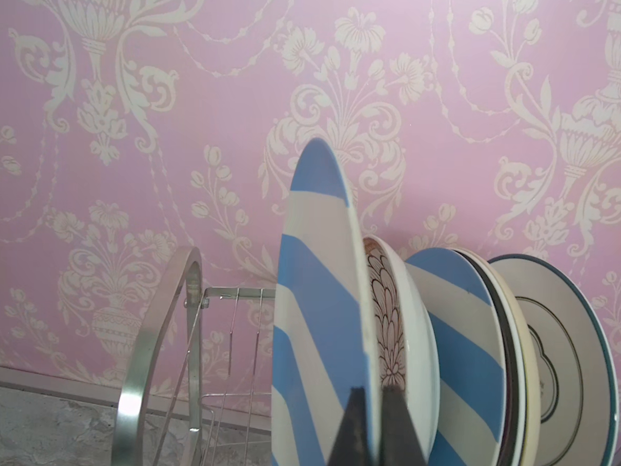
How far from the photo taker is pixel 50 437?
603mm

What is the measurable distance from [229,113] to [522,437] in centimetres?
39.3

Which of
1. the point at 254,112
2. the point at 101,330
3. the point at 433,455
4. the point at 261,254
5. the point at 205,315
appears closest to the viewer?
the point at 433,455

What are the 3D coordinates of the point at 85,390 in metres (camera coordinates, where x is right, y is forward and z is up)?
(-0.354, 0.671, -0.235)

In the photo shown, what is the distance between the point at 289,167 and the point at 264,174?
33mm

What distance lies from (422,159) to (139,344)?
317 millimetres

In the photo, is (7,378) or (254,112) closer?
(254,112)

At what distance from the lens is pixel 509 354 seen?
0.676ft

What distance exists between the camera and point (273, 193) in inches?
18.17

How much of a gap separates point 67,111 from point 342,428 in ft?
1.673

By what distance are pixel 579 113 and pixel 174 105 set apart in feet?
1.496

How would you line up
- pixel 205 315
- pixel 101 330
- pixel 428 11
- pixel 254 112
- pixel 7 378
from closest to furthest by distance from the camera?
pixel 428 11
pixel 254 112
pixel 205 315
pixel 101 330
pixel 7 378

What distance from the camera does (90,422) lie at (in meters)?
0.623

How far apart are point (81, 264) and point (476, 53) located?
584 mm

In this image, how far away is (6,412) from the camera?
0.628 m

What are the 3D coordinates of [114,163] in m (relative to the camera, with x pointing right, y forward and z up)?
(-0.236, 0.484, 0.083)

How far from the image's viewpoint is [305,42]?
1.208ft

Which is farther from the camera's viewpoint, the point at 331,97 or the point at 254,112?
the point at 254,112

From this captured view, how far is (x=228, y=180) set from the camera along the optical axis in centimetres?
46.4

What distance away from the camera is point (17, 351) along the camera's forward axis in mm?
686

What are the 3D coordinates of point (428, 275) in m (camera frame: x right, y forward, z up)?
(0.105, 0.303, -0.035)

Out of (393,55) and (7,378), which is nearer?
(393,55)

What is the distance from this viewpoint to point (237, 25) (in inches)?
14.77
